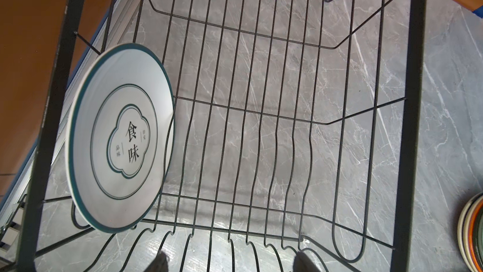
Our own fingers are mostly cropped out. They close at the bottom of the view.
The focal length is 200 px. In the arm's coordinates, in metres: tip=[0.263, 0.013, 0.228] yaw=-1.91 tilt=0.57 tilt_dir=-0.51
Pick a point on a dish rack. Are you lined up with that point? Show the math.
Dish rack: at (224, 211)
Spot straight below the gripper: (214, 202)
Offset right in the image ≈ 0.016 m
Offset up in the image ≈ -0.015 m
Image right, in the arm's axes = (cos(yaw), sin(yaw)) = (cos(-1.91), sin(-1.91)) = (-0.333, -0.943)
Image up, in the arm's axes = (-sin(yaw), cos(yaw)) = (0.943, -0.333)
Move = offset right × image right + offset up × image up = 0.016 × (-0.333, -0.943) + (-0.015) × (0.943, -0.333) = (-0.019, -0.010) m
Target = tip + move = (0.263, 0.013) + (-0.019, -0.010) = (0.244, 0.003) m
Distance to move = √((-0.019)² + (-0.010)²) = 0.021 m
Lined up (within 0.02 m)? 0.021 ≥ 0.02, so no
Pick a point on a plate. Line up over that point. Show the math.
Plate: at (120, 128)
Spot straight below the gripper: (214, 202)
Offset right in the image ≈ -0.099 m
Offset up in the image ≈ 0.085 m
Image right, in the arm's axes = (cos(yaw), sin(yaw)) = (cos(-1.91), sin(-1.91)) = (-0.333, -0.943)
Image up, in the arm's axes = (-sin(yaw), cos(yaw)) = (0.943, -0.333)
Move = offset right × image right + offset up × image up = -0.099 × (-0.333, -0.943) + 0.085 × (0.943, -0.333) = (0.113, 0.065) m
Target = tip + move = (0.263, 0.013) + (0.113, 0.065) = (0.376, 0.078) m
Distance to move = √(0.113² + 0.065²) = 0.130 m
Lined up already (within 0.02 m)? 0.130 ≥ 0.02, so no
